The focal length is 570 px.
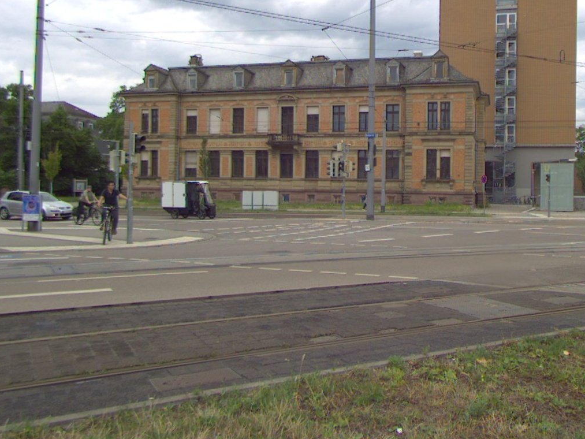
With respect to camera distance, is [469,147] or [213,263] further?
[469,147]

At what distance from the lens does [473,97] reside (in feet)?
180

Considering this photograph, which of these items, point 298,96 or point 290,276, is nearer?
point 290,276

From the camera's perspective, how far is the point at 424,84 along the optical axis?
163 ft

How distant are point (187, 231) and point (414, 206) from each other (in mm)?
24317

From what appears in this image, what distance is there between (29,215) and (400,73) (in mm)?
38414

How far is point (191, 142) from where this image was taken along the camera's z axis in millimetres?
58891

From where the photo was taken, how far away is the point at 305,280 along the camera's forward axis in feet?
30.5

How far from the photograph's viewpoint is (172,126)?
58.9m

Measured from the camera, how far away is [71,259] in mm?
12466

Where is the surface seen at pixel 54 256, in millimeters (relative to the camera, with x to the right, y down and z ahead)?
(-5048, 732, 12845)

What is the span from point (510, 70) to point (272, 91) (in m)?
36.2

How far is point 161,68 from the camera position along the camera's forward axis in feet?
200

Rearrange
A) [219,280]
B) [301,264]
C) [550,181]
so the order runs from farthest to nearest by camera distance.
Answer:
[550,181] > [301,264] > [219,280]

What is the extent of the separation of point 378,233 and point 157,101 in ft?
147

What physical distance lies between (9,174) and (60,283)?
5676 centimetres

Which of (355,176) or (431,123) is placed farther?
(355,176)

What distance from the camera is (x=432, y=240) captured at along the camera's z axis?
1682cm

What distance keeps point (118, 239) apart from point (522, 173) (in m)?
66.6

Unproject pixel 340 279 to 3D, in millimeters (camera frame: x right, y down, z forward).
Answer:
(797, 929, 9298)

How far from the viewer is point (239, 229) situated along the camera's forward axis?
2225cm

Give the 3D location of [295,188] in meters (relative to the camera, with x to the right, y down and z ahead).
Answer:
(0.36, -2.88, 55.26)

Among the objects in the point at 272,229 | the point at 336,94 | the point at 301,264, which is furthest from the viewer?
the point at 336,94
